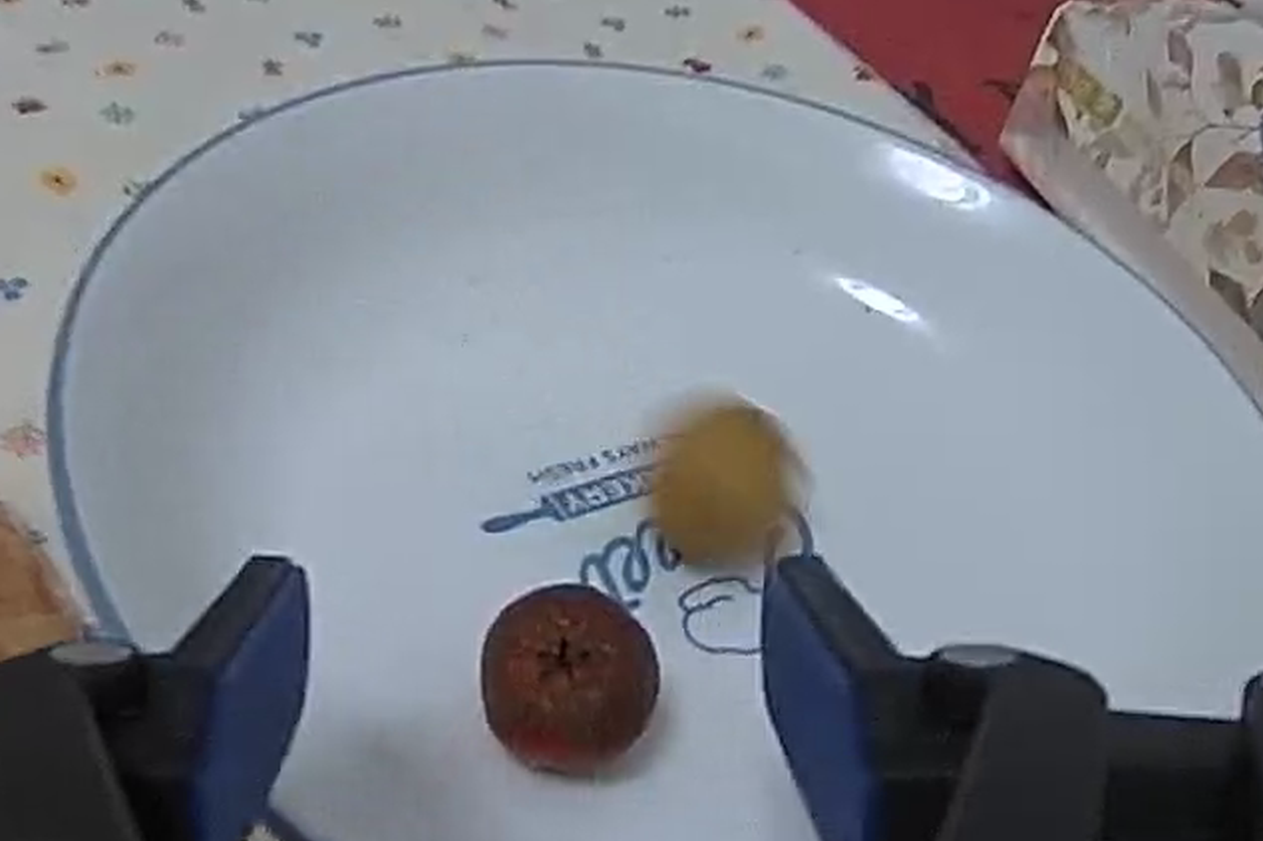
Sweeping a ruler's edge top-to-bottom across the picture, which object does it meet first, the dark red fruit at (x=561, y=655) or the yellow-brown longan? The yellow-brown longan.
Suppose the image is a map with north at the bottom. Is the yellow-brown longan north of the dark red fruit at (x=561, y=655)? No.
